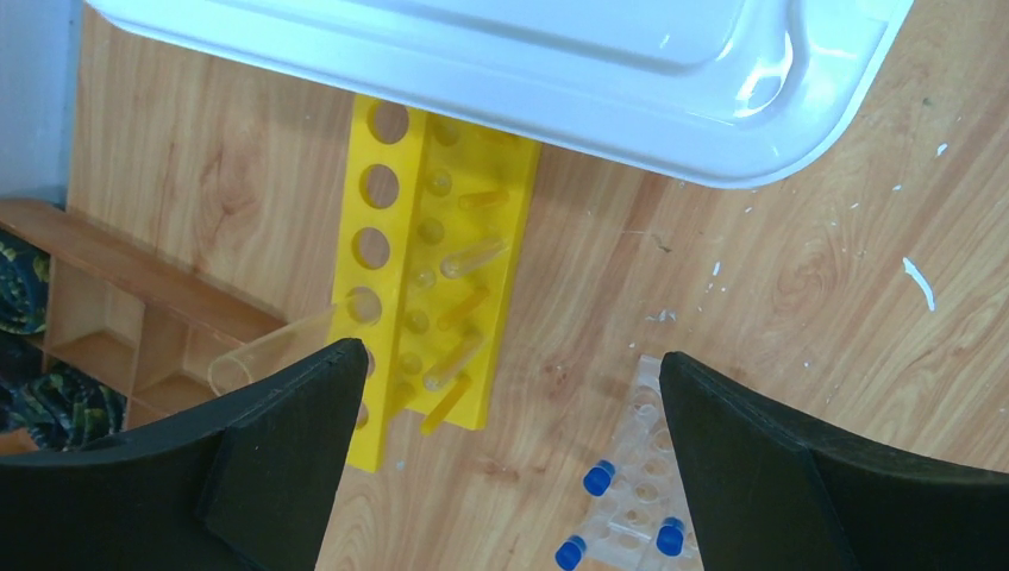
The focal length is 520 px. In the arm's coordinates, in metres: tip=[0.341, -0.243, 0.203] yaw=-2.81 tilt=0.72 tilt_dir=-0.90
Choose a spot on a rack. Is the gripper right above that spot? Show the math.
Rack: pixel (631, 500)
Going straight down, the gripper lands at: (598, 266)
Gap right in the picture ≈ 0.031 m
Gap up in the picture ≈ -0.159 m
Picture right, in the arm's axes = (cos(yaw), sin(yaw)) = (cos(-2.81), sin(-2.81)) = (-0.946, -0.326)
Picture up, in the arm's axes = (-sin(yaw), cos(yaw)) = (0.326, -0.946)
Move = gap right · picture right + gap up · picture up = 0.031 · (-0.946, -0.326) + (-0.159) · (0.326, -0.946) = (-0.081, 0.140) m
Goal = tip + move = (0.341, -0.243) + (-0.081, 0.140) = (0.260, -0.103) m
Distance to move = √((-0.081)² + 0.140²) = 0.162 m
Lined up (within 0.02 m)? 0.162 ≥ 0.02, so no
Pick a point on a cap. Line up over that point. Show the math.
Cap: pixel (599, 477)
Going straight down, the gripper lands at: (598, 266)
Gap right in the picture ≈ 0.016 m
Gap up in the picture ≈ -0.100 m
Picture right, in the arm's axes = (cos(yaw), sin(yaw)) = (cos(-2.81), sin(-2.81)) = (-0.946, -0.326)
Picture up, in the arm's axes = (-sin(yaw), cos(yaw)) = (0.326, -0.946)
Move = gap right · picture right + gap up · picture up = 0.016 · (-0.946, -0.326) + (-0.100) · (0.326, -0.946) = (-0.048, 0.089) m
Goal = tip + move = (0.341, -0.243) + (-0.048, 0.089) = (0.293, -0.154) m
Distance to move = √((-0.048)² + 0.089²) = 0.101 m
Lined up before moving (within 0.02 m)? 0.101 ≥ 0.02, so no
